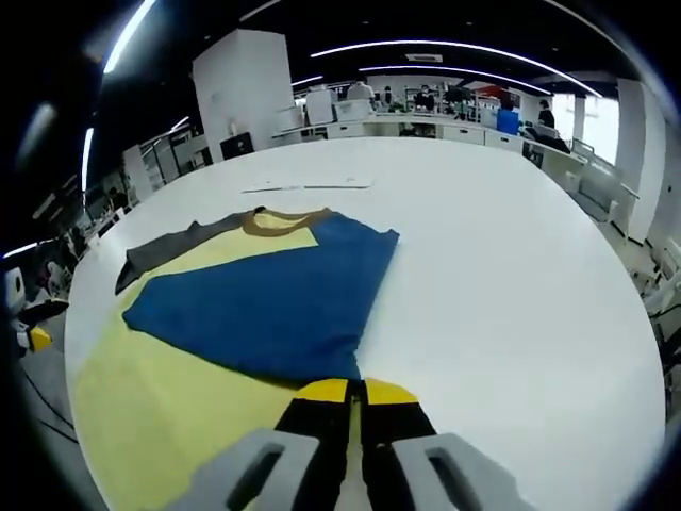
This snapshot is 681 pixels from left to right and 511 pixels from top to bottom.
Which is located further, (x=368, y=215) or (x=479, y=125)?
(x=479, y=125)

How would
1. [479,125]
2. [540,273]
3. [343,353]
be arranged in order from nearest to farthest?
[343,353] → [540,273] → [479,125]

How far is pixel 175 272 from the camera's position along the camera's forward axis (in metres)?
0.229

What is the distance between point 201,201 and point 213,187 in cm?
12.6

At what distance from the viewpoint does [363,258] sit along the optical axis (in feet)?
0.653

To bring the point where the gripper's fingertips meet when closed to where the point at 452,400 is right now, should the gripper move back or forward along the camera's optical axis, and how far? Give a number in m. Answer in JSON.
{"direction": "back", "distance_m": 0.023}

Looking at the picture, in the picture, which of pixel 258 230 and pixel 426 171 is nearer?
pixel 258 230

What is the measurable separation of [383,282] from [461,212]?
0.166m

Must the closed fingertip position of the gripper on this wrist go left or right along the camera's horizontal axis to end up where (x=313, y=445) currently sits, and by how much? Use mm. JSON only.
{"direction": "left", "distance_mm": 23}

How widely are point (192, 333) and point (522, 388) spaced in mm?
255

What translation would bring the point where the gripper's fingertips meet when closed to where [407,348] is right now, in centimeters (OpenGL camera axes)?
(2.4, 0.7, -0.8)

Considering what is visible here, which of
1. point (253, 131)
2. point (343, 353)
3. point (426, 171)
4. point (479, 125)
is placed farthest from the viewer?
point (253, 131)

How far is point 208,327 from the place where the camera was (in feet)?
0.521

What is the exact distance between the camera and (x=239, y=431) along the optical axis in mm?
98

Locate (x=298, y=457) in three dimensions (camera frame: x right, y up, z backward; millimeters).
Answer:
(-16, -53, -48)

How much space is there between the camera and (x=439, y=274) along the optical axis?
0.597 ft

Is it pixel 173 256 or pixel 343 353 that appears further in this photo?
pixel 173 256

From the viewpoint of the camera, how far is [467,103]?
12.202 feet

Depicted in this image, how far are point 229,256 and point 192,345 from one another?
12.2 cm

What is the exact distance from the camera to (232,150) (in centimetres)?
211.0

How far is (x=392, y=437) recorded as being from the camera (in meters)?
0.061

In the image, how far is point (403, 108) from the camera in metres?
3.987

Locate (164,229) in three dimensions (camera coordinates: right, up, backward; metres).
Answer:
(-0.439, 0.103, -0.383)

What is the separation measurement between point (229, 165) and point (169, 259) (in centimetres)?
83.4

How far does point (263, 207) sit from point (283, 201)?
38 millimetres

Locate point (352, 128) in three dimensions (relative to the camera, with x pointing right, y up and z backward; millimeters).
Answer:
(8, 1426, -1882)

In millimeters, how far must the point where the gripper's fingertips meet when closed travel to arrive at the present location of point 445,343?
51
